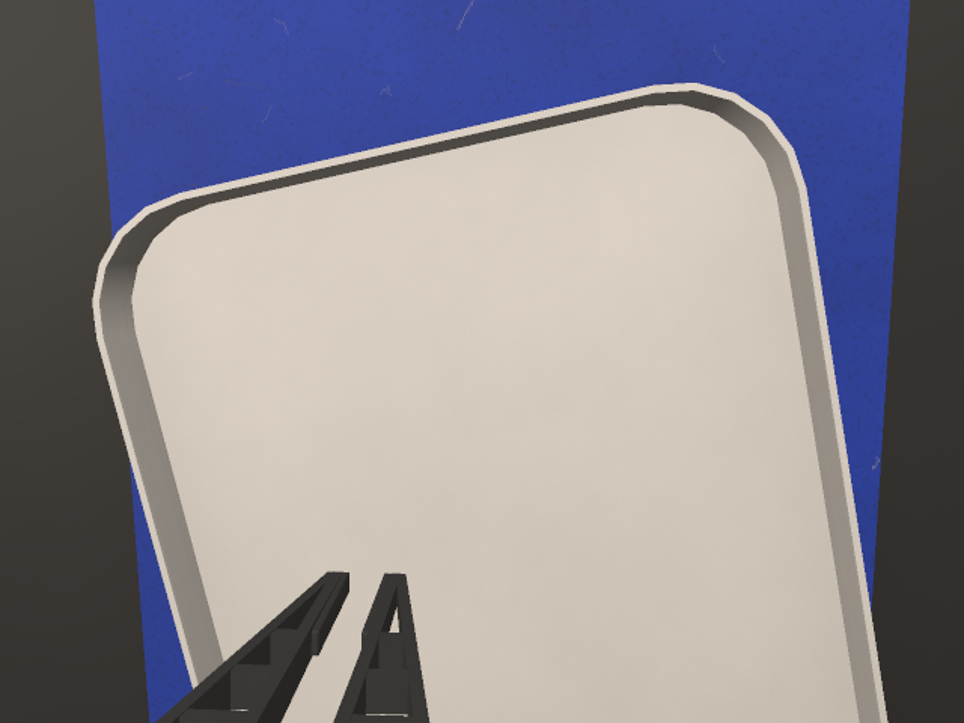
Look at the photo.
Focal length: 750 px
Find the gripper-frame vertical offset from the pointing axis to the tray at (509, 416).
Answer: 0.021 meters up
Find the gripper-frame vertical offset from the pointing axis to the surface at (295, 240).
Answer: 0.078 meters up
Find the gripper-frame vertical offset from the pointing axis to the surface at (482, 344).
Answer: 0.045 meters up
